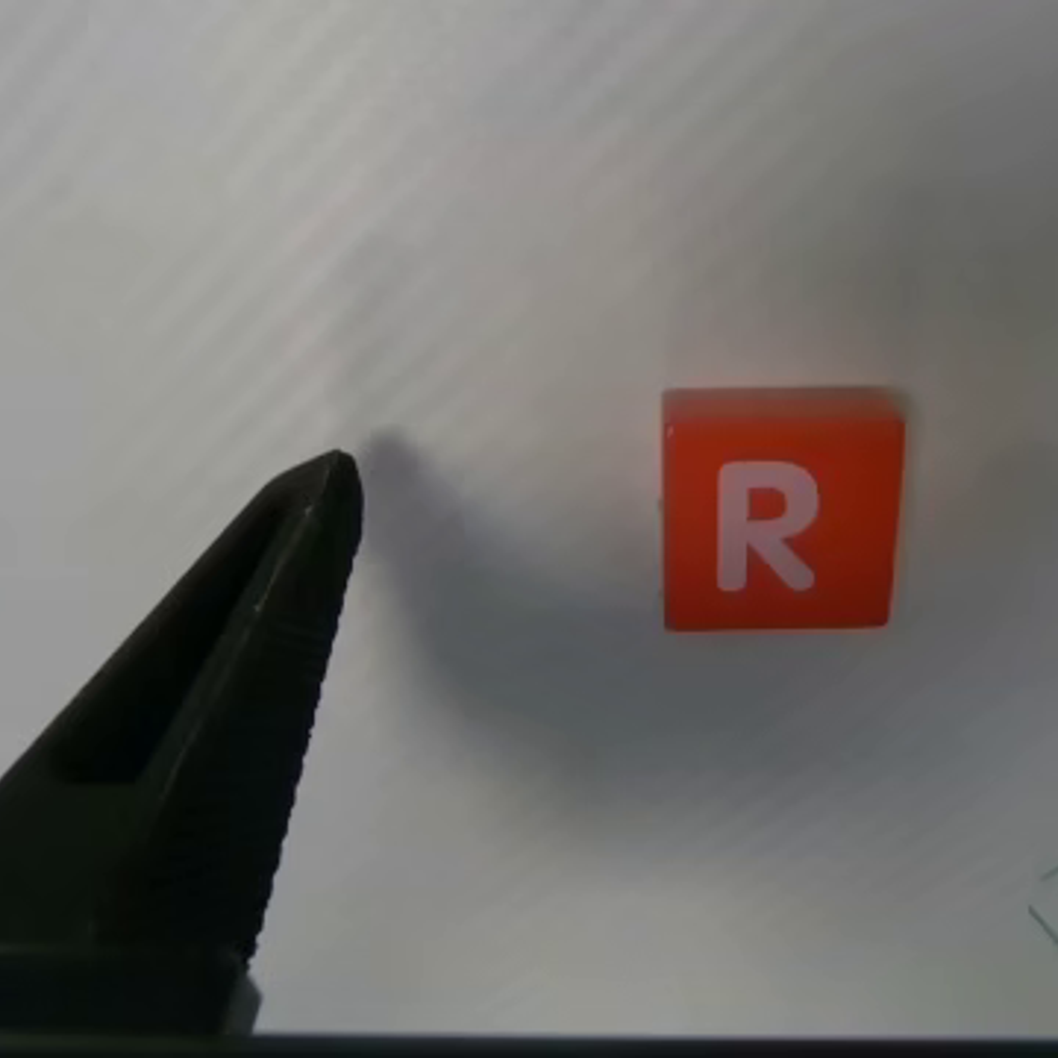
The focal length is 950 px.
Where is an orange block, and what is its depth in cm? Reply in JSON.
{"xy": [786, 456], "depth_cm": 11.4}
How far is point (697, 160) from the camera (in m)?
0.12
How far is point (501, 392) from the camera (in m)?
0.13
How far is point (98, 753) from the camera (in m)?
0.08
